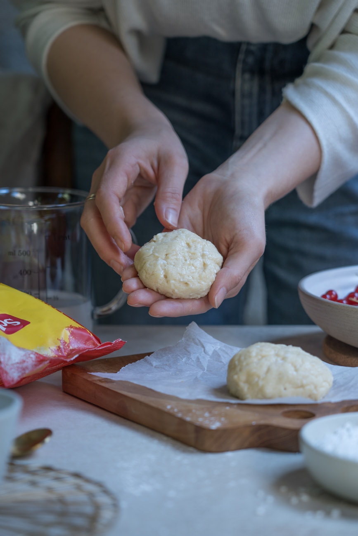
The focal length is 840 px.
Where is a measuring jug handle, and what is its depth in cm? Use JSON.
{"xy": [114, 300], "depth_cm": 91.1}
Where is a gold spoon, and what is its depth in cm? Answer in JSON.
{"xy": [30, 441], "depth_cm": 63.1}
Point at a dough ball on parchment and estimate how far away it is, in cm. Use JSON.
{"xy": [277, 372], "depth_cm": 68.1}
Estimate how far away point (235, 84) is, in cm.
100.4
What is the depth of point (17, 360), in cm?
69.4
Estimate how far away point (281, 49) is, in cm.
98.8
